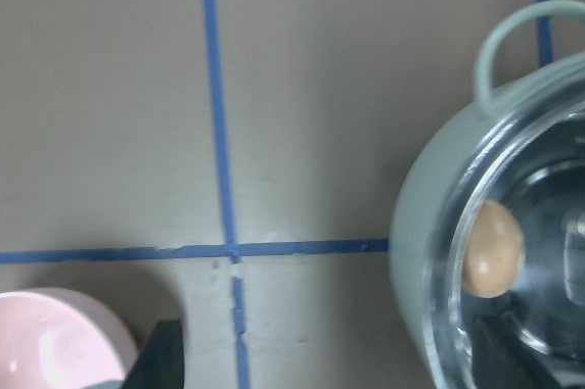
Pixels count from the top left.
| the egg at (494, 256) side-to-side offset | right: 0.118 meters |
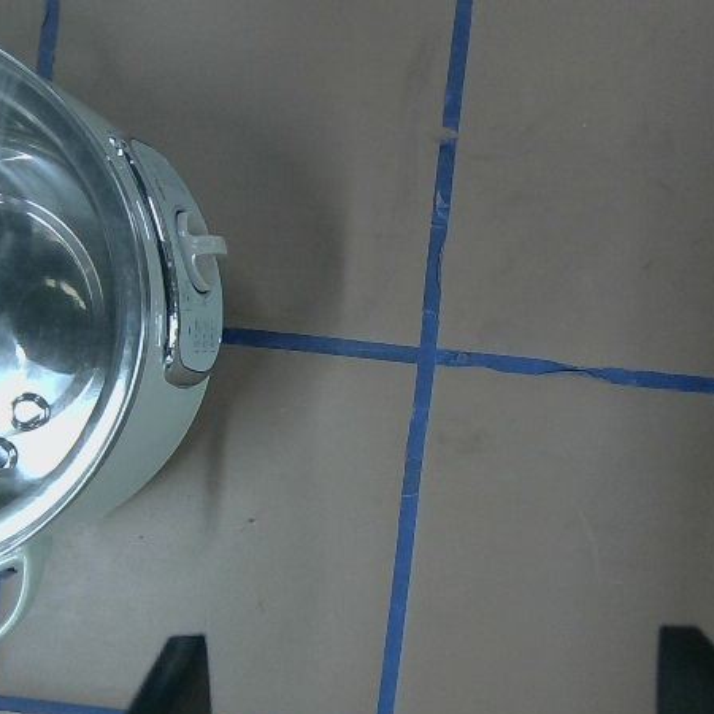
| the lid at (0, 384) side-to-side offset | left: 0.214 meters |
